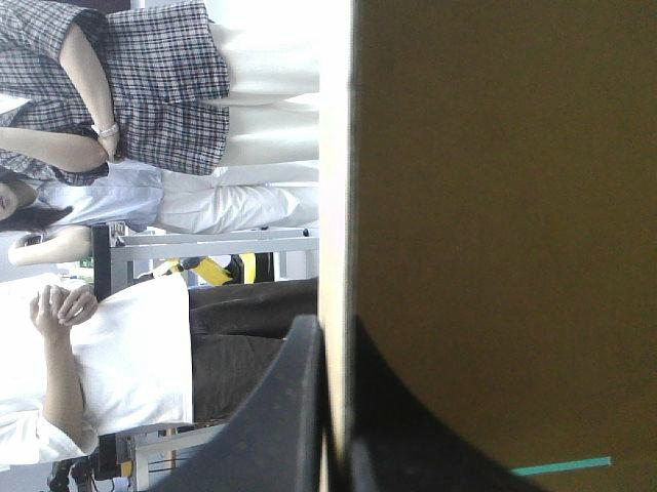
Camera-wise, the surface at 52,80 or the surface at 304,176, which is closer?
surface at 52,80
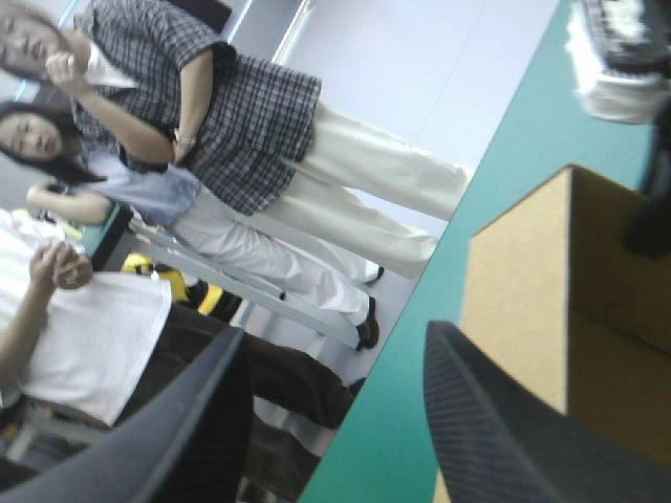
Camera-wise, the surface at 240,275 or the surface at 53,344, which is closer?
surface at 53,344
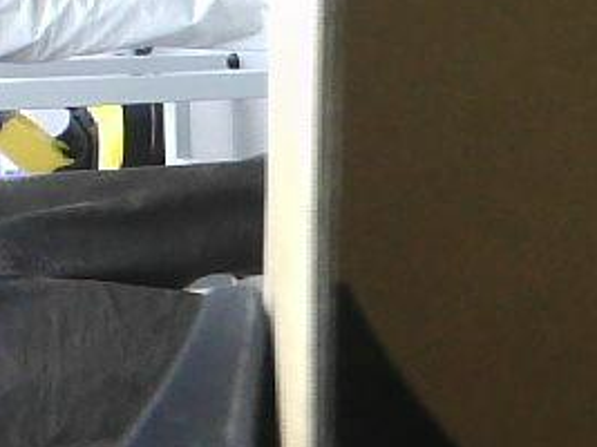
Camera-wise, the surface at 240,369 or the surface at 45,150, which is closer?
surface at 240,369
